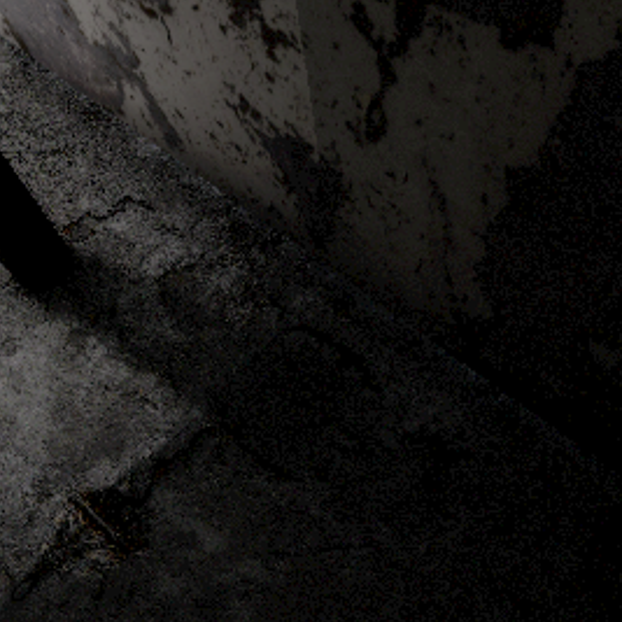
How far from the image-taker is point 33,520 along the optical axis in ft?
20.2

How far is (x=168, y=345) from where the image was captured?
6.85m

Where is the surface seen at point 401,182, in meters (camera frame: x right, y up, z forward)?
(0.61, 0.84, 5.10)

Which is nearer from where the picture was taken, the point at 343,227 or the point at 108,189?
the point at 343,227

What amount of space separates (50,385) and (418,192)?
385 cm

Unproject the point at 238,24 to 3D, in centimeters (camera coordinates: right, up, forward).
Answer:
(-49, 189, 518)

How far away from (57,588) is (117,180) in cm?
412

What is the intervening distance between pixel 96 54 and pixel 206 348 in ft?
10.1

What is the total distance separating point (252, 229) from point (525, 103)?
400cm

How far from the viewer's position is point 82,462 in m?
6.37

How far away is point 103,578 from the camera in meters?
5.84

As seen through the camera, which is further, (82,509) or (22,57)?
(22,57)

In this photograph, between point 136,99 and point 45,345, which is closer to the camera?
point 45,345

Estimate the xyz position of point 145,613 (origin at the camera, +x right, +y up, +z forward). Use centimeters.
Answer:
(-130, -238, 566)

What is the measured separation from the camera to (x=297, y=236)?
7094 mm

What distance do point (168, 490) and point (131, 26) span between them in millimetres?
3864

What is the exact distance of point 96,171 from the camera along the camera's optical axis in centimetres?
801

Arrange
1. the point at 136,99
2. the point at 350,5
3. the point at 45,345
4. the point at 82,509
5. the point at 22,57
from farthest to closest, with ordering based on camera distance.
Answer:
the point at 22,57 → the point at 136,99 → the point at 45,345 → the point at 82,509 → the point at 350,5

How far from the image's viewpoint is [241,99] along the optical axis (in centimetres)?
592

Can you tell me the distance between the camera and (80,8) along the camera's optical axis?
6.93 metres

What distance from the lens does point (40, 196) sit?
26.0 ft

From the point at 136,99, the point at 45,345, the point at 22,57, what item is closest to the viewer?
the point at 45,345

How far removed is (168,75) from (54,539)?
158 inches
